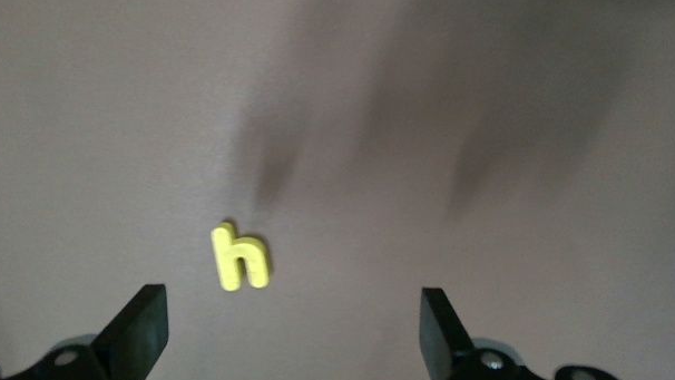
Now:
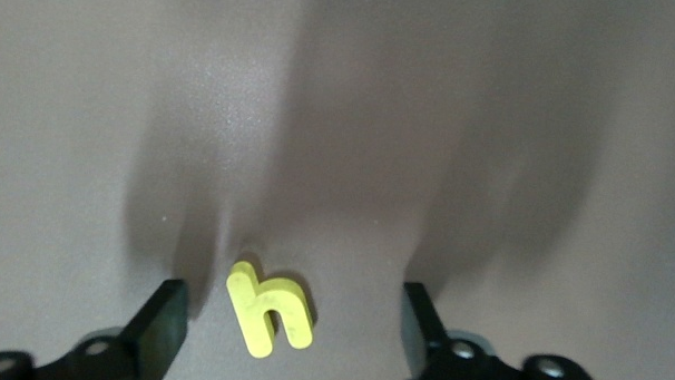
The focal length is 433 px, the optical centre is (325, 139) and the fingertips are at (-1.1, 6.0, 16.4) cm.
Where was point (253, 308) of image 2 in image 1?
[228, 254]
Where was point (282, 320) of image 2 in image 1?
[248, 265]
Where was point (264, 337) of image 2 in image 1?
[233, 276]
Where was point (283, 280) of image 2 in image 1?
[253, 239]
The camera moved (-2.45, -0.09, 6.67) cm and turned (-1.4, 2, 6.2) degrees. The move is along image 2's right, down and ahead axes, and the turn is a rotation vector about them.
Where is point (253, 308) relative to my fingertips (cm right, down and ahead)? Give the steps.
Same point in image 1: (228, 254)
Lens distortion: small
Corrected for the turn = (228, 254) rotated by (1.4, -2, -6.2) degrees = (225, 254)
Parallax in y = 254 - 308 = -54 px
Pixels from centre = 254 - 139 = 115 px
Depth = (focal length · move down - pixels from centre · move ahead) / parallax = (433 · (-0.09) - 115 · 6.67) / (-54) = (-38.97 - 767.05) / (-54) = -806.02 / (-54) = 14.9 cm
Right of the camera = (x - centre x) · depth / focal length = (253 - 325) · 14.9 / 433 = -2.5 cm
Down from the camera = (y - centre y) · depth / focal length = (308 - 139) · 14.9 / 433 = 5.8 cm
From the fingertips = (right, down, depth) - fingertips = (-2.5, 5.8, 14.9) - (-1.1, 6.0, 16.4) = (-1.4, -0.2, -1.5) cm
Between the fingers? yes
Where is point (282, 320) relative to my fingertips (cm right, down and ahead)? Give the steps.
Same point in image 1: (248, 265)
Lens distortion: small
Corrected for the turn = (248, 265) rotated by (1.4, -2, -6.2) degrees = (246, 263)
Parallax in y = 263 - 320 = -57 px
Pixels from centre = 263 - 139 = 124 px
Depth = (focal length · move down - pixels from centre · move ahead) / parallax = (433 · (-0.09) - 124 · 6.67) / (-57) = (-38.97 - 827.08) / (-57) = -866.05 / (-57) = 15.2 cm
Right of the camera = (x - centre x) · depth / focal length = (282 - 325) · 15.2 / 433 = -1.5 cm
Down from the camera = (y - centre y) · depth / focal length = (320 - 139) · 15.2 / 433 = 6.4 cm
From the fingertips = (right, down, depth) - fingertips = (-1.5, 6.4, 15.2) - (-1.1, 6.0, 16.4) = (-0.4, 0.4, -1.2) cm
Between the fingers? yes
